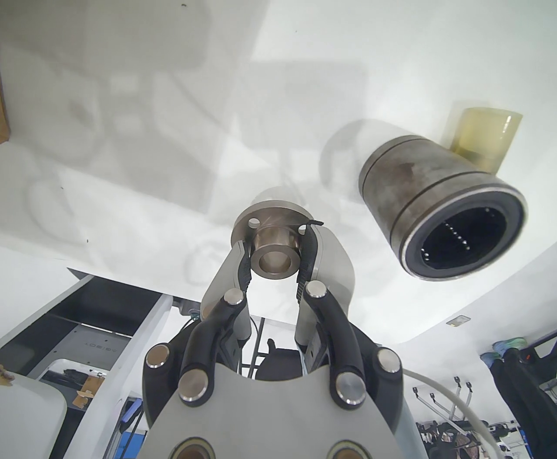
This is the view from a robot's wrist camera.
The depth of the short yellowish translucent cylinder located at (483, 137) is 10.6 centimetres.
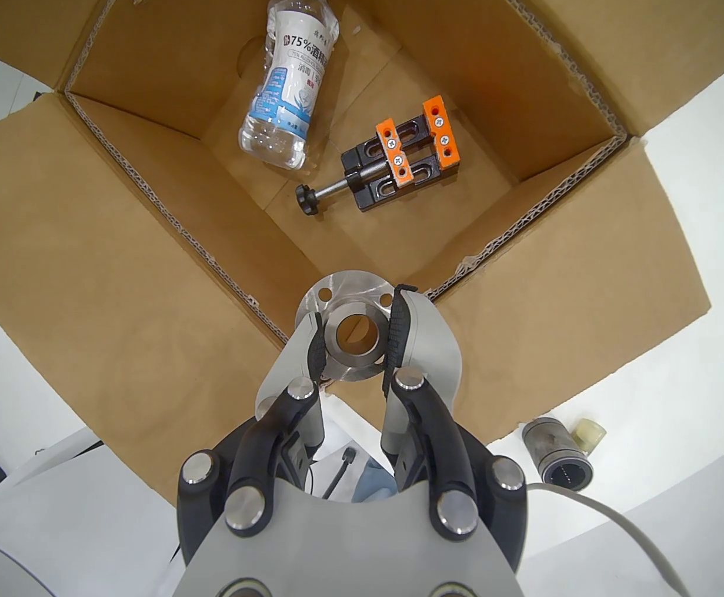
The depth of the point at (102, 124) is 19.9 centimetres.
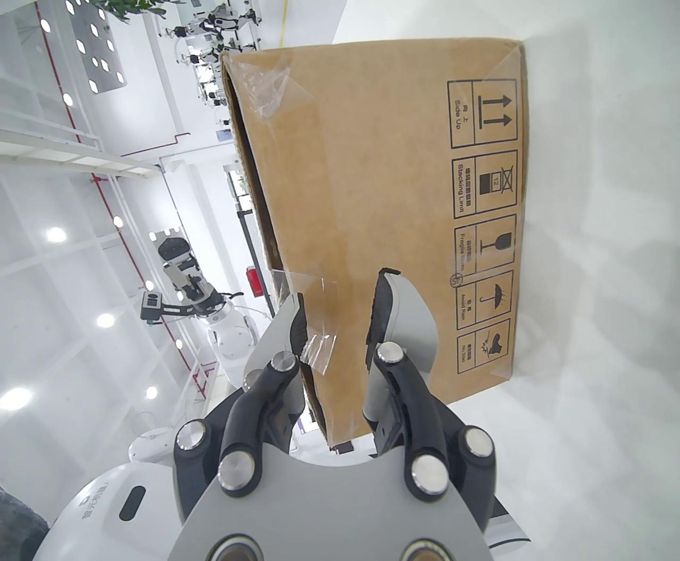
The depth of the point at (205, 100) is 438.6 centimetres.
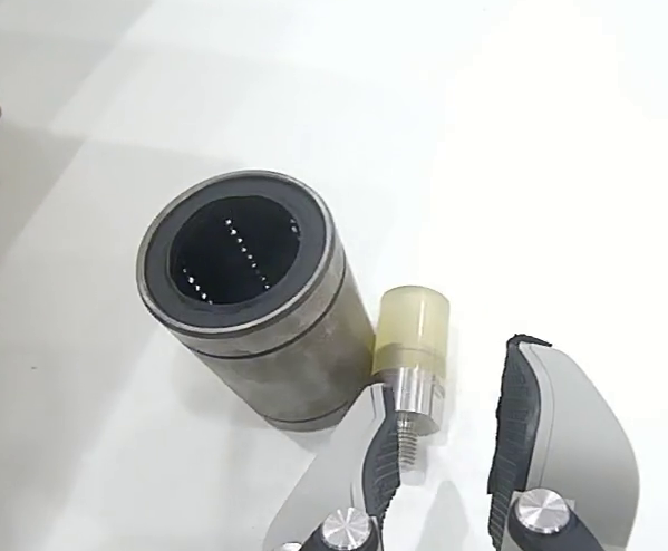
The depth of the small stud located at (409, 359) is 16.9 centimetres.
